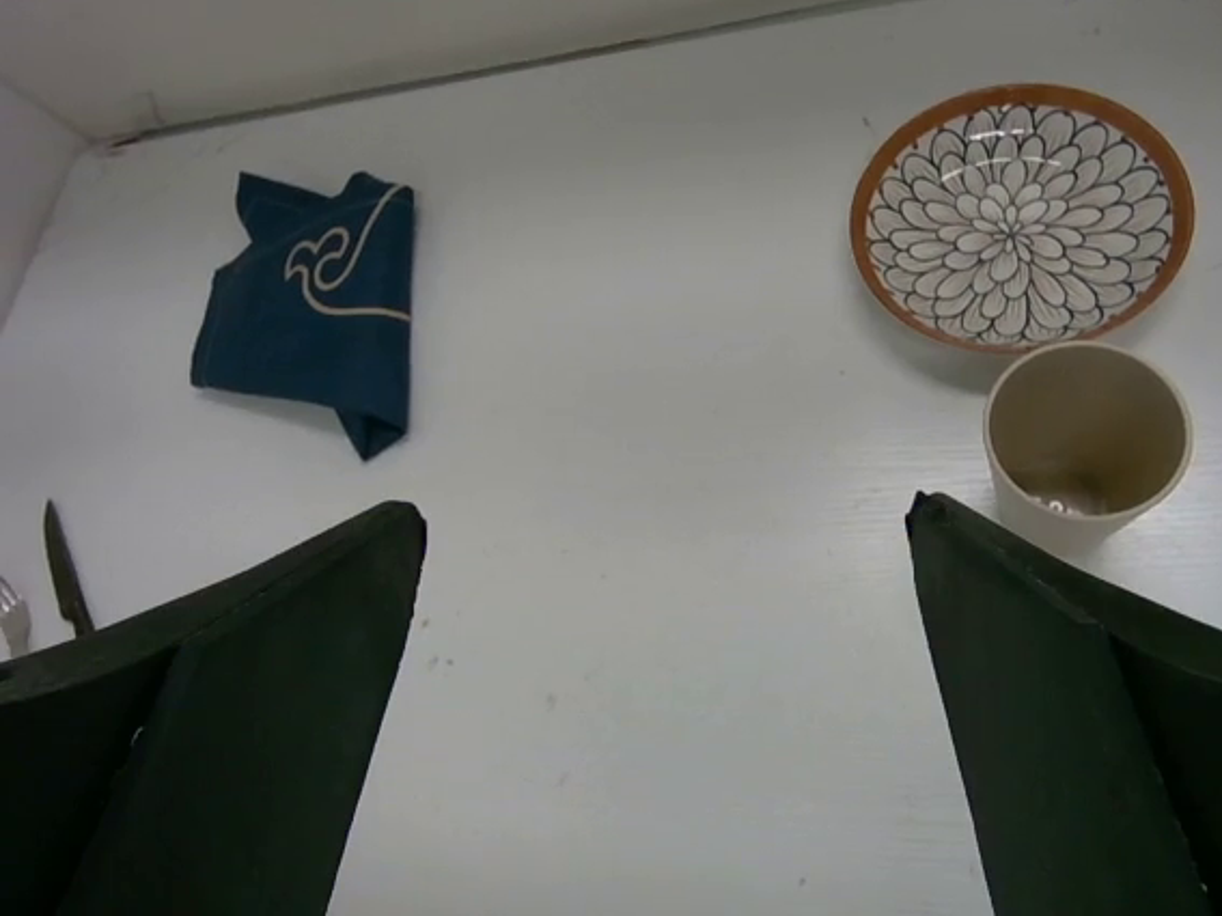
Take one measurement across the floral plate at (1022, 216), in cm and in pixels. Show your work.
Real size ~ 20.2 cm
Opposite edges: (852, 217), (1192, 217)
Apparent size = 1192 - 852 = 340 px
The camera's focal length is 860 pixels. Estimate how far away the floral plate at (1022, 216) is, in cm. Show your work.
Depth = focal length * real size / apparent size = 860 * 20.2 / 340 = 51.1 cm
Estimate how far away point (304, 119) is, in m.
0.81
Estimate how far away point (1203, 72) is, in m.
0.58
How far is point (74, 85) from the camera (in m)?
0.84
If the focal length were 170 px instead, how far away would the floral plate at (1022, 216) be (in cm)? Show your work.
Depth = focal length * real size / apparent size = 170 * 20.2 / 340 = 10.1 cm
